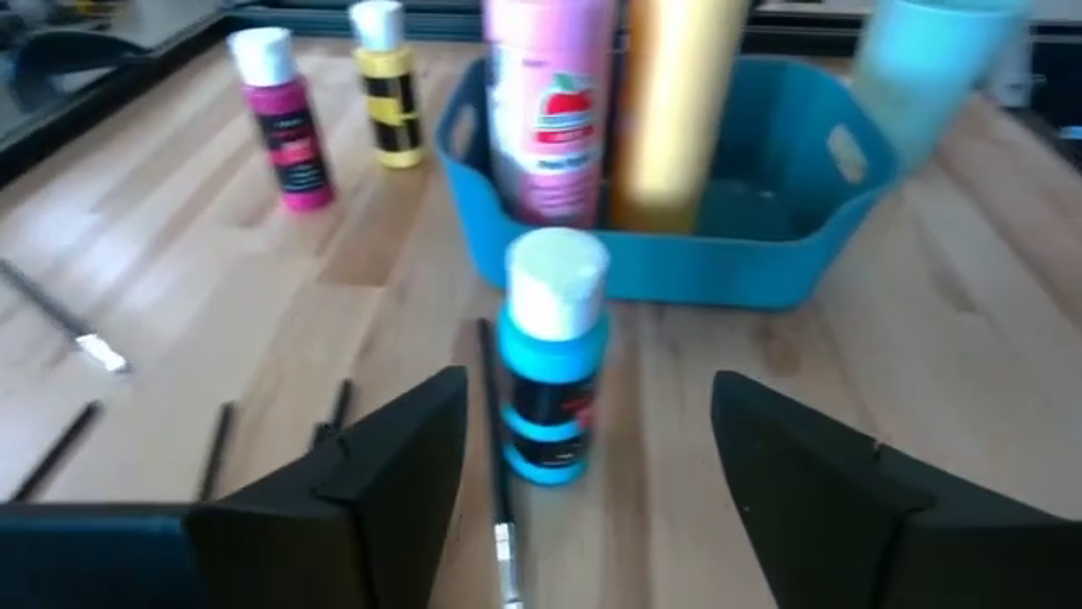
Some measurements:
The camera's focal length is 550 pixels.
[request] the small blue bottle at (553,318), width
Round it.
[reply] 3 cm
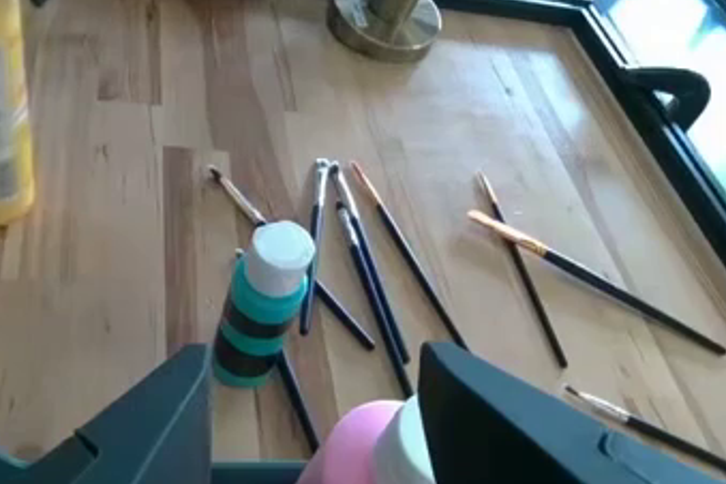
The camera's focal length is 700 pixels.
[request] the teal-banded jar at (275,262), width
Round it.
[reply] 3 cm
